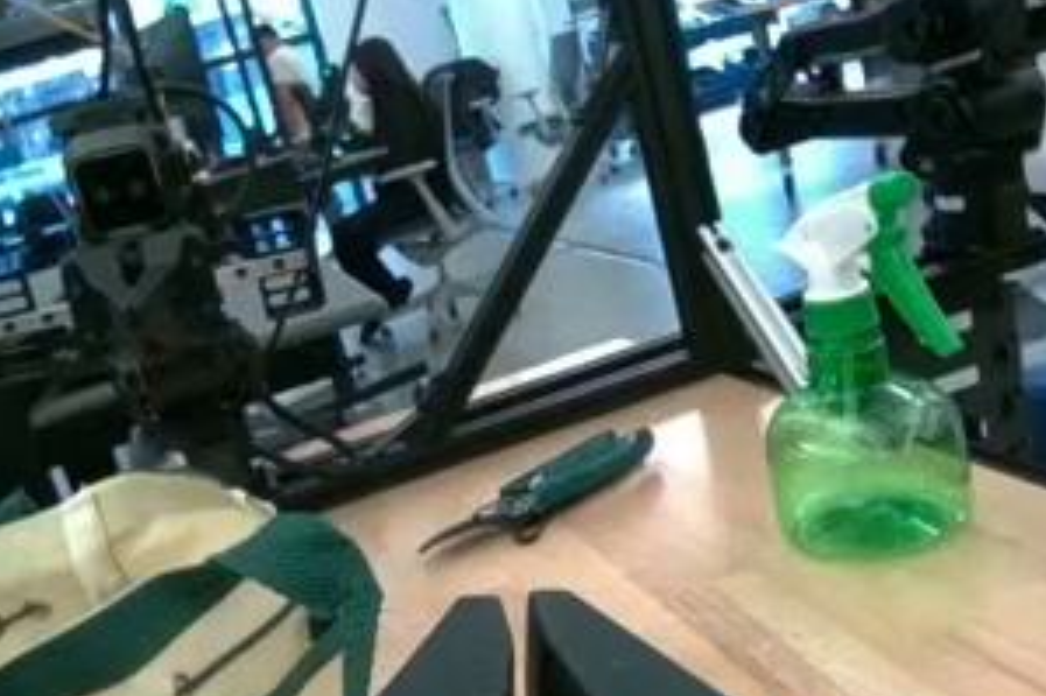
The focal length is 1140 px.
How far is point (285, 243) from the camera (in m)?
0.610
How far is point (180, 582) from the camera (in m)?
0.311
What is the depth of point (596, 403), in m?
0.793
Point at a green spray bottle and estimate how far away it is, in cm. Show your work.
Position in the image: (865, 428)
Opposite edges: (847, 194), (877, 557)
Apparent size = √((877 - 847)² + (557 - 194)²) = 364 px
Real size ≈ 15.7 cm
Distance = focal length × real size / apparent size = 1140 × 15.7 / 364 = 49.2 cm
